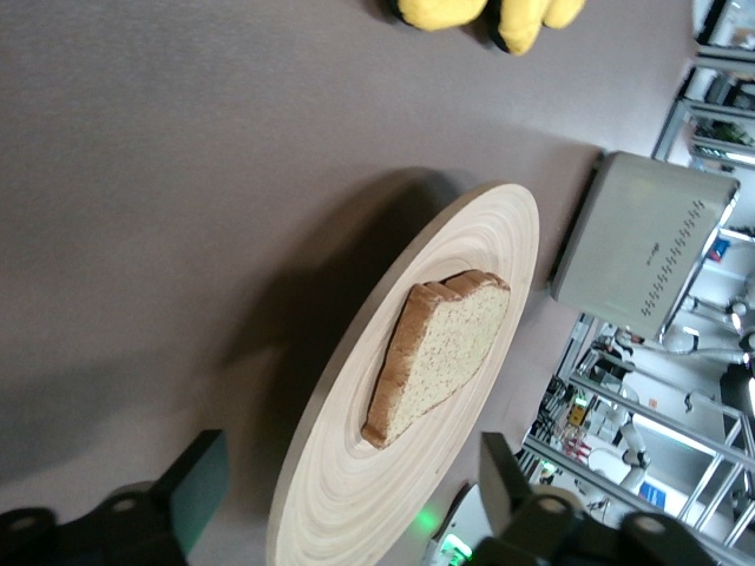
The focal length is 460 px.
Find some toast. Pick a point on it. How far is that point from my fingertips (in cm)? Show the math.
Where the fingertips would meet: pixel (352, 460), depth ≈ 16.4 cm
Toast: pixel (450, 347), depth ≈ 32.2 cm
Ahead = object depth - fingertip depth = 32.2 - 16.4 = 15.8 cm
Right of the fingertips ≈ 5.9 cm
Down from the fingertips ≈ -2.1 cm
Total distance = √(ahead² + right² + down²) = √(15.8² + 5.9² + (-2.1)²) = 17.0 cm
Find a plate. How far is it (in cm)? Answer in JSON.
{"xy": [494, 236], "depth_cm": 32.0}
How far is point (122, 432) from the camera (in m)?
0.163
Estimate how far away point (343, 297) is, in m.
0.250
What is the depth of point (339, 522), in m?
0.304
